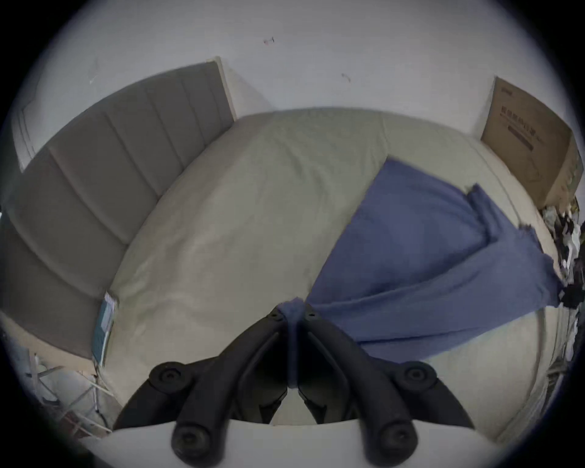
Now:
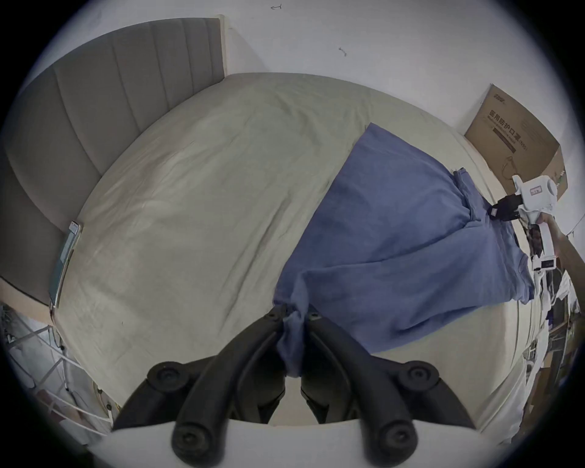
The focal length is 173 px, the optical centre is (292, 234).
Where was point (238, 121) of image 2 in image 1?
[252, 191]
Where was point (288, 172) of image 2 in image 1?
[307, 263]
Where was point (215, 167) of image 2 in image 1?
[236, 258]
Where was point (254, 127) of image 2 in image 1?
[269, 201]
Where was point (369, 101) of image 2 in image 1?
[382, 134]
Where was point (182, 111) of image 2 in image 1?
[197, 173]
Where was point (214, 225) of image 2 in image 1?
[243, 326]
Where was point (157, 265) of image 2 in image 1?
[197, 357]
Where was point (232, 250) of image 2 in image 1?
hidden
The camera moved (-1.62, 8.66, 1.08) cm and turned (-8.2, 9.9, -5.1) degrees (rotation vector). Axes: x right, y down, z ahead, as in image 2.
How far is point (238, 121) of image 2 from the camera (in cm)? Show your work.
Same point in image 1: (252, 191)
Lens distortion: too large to triangulate
Depth by eye: about 28.8 cm
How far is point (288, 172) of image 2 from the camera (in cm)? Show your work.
Same point in image 1: (307, 263)
Lens distortion: small
With the camera's turn undone = (307, 263) rotated by (8.2, -9.9, 5.1) degrees = (276, 238)
Shift in y = 238 - 172 = 66 px
Pixels from centre = 238 - 234 = 4 px
Depth = (focal length * move down - pixels from centre * move ahead) / shift = (173 * 8.66 - 4 * 1.08) / 66 = (1498.18 - 4.32) / 66 = 1493.86 / 66 = 22.6 cm
